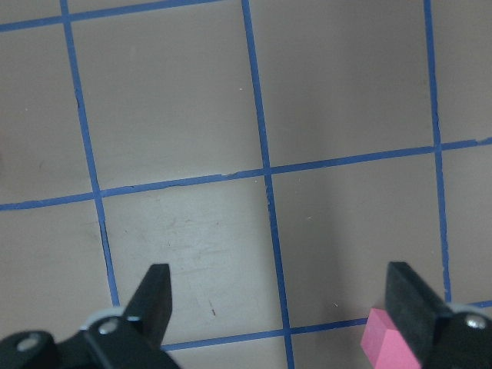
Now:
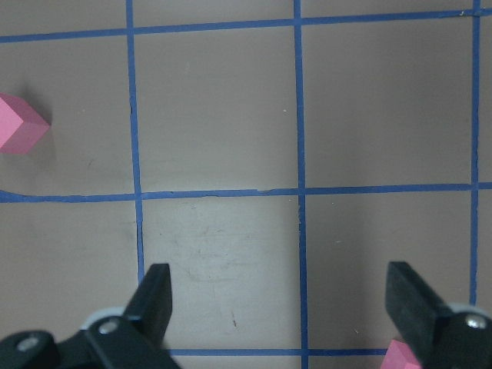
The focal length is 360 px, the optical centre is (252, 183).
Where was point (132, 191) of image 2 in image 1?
[90, 190]
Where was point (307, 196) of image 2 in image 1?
[273, 175]
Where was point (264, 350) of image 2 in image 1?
[246, 334]
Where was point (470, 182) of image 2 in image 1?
[432, 144]
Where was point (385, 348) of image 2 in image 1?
[365, 317]
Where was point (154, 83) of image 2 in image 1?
[99, 73]
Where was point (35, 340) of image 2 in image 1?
on the gripper
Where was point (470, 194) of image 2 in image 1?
[434, 157]
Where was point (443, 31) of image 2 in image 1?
out of view
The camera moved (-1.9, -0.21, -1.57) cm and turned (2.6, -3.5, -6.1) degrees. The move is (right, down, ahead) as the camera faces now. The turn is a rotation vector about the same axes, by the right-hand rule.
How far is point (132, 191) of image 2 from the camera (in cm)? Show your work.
Match in image 1: (90, 190)
Lens distortion: small
Without the rotation = (90, 190) rotated by (-2.6, 3.5, 6.1) degrees = (115, 190)
Parallax in x = 115 - 132 = -17 px
Pixels from centre = 115 - 252 = -137 px
Depth = (focal length · move right - pixels from centre · move ahead) / parallax = (360 · (-1.9) - (-137) · (-1.57)) / (-17) = (-684 - 215.09) / (-17) = -899.09 / (-17) = 52.9 cm
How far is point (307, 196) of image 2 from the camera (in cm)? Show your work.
Match in image 1: (273, 175)
Lens distortion: small
Without the rotation = (273, 175) rotated by (-2.6, 3.5, 6.1) degrees = (295, 195)
Parallax in x = 295 - 307 = -12 px
Pixels from centre = 295 - 252 = 43 px
Depth = (focal length · move right - pixels from centre · move ahead) / parallax = (360 · (-1.9) - 43 · (-1.57)) / (-12) = (-684 - (-67.51)) / (-12) = -616.49 / (-12) = 51.4 cm
